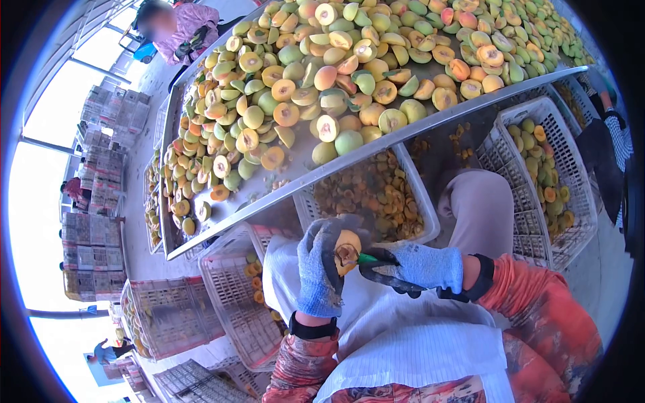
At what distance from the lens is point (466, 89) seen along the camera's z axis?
0.325 meters

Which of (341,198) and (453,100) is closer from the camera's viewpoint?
(453,100)

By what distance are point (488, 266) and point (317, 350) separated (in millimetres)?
253

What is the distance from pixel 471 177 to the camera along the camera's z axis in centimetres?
34.7

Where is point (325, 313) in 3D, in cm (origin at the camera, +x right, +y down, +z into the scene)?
(0.0, 13.3, 23.5)

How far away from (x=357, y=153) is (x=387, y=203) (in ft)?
0.976

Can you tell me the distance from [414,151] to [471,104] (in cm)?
46.4

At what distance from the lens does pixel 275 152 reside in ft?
1.599

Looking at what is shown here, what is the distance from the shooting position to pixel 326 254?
23.8cm

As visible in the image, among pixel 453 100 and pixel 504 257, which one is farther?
pixel 453 100

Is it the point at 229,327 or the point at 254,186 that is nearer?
the point at 254,186

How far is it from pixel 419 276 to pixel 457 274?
0.048 meters

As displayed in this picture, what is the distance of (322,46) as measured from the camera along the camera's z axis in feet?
1.328

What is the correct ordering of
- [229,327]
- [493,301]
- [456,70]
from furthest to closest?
[229,327]
[456,70]
[493,301]

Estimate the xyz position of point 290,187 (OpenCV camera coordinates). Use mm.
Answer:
(-74, -40, 433)

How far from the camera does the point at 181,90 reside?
2.882 ft

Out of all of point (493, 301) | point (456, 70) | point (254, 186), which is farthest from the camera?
point (254, 186)

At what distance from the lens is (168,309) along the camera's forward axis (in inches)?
23.89

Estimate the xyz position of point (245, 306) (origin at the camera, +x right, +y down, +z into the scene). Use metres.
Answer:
(-0.363, 0.456, 0.811)

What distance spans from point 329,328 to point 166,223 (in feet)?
2.596

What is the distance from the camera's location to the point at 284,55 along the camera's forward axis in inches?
16.58

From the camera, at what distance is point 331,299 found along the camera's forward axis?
24.2cm

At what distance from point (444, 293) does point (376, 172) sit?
19.07 inches
